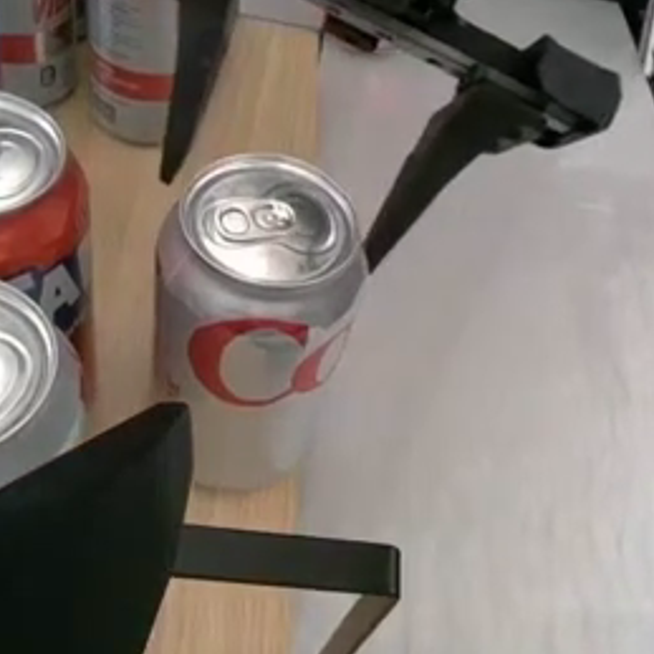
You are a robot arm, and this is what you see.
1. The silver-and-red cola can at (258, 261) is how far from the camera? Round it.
23 cm.
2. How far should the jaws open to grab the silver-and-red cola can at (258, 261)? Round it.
6 cm.
